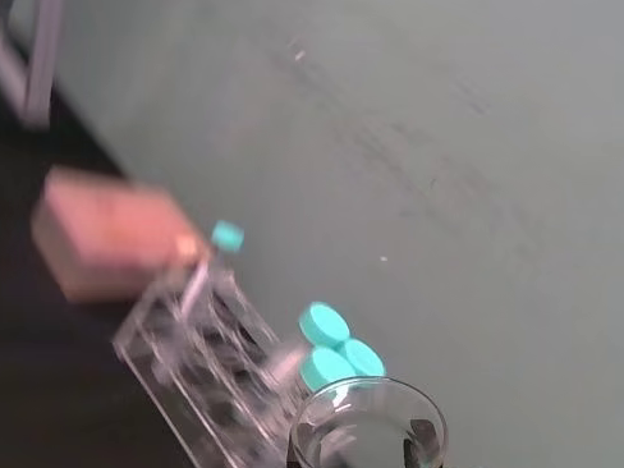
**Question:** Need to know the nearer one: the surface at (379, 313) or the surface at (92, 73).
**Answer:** It's the surface at (379, 313).

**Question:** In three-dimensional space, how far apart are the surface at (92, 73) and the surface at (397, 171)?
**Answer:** The distance is about 47.7 centimeters.

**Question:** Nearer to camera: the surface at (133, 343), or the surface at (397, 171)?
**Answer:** The surface at (133, 343).

